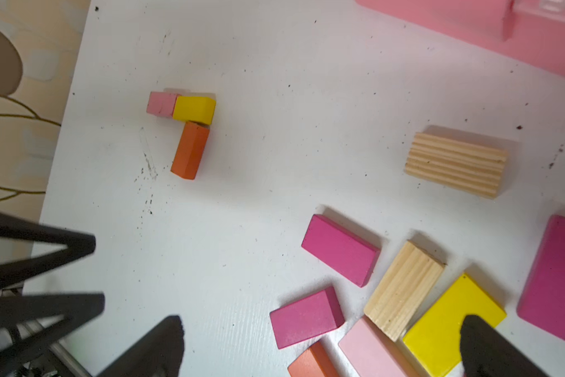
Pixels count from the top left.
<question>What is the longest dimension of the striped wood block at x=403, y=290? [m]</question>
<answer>0.061</answer>
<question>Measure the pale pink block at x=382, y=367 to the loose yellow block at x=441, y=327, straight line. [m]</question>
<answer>0.049</answer>
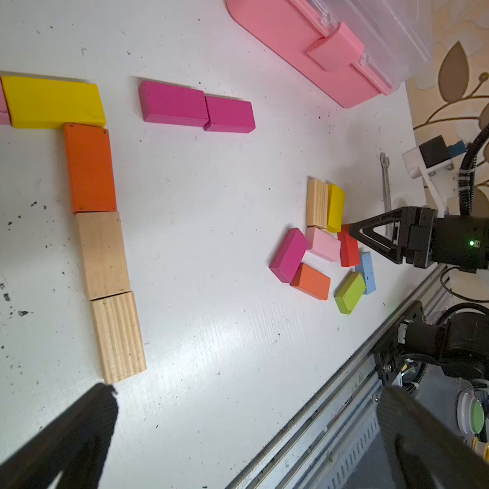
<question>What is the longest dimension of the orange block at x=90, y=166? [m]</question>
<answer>0.060</answer>
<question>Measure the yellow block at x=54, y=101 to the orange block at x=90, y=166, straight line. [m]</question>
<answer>0.046</answer>
